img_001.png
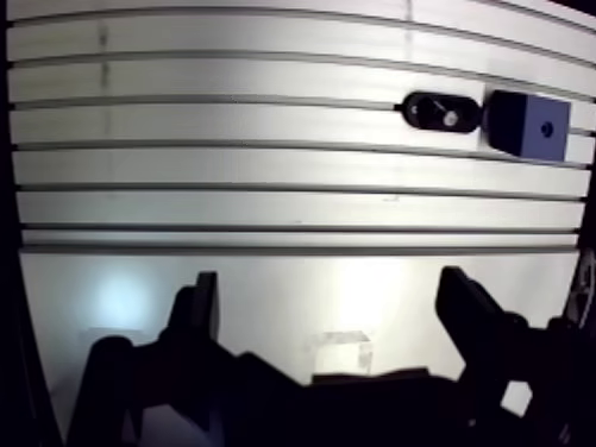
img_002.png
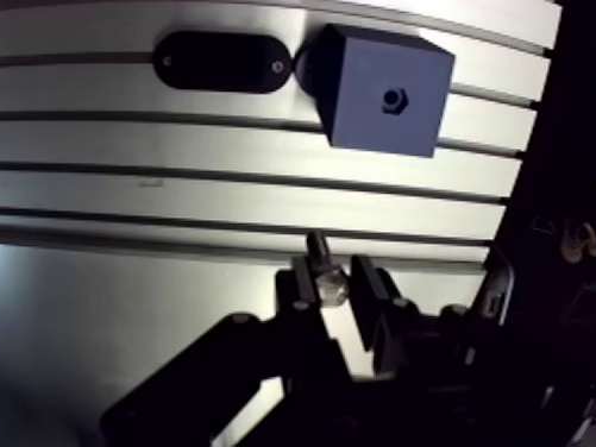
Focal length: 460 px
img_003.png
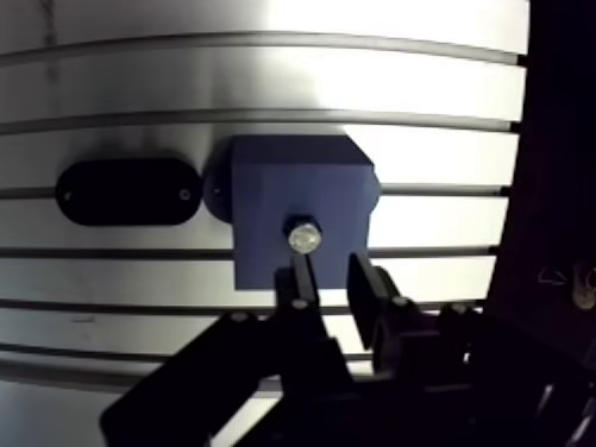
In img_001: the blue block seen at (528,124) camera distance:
18.6 in
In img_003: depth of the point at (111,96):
10.7 in
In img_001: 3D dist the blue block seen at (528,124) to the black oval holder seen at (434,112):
4.5 in
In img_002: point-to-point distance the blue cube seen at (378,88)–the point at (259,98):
4.2 in
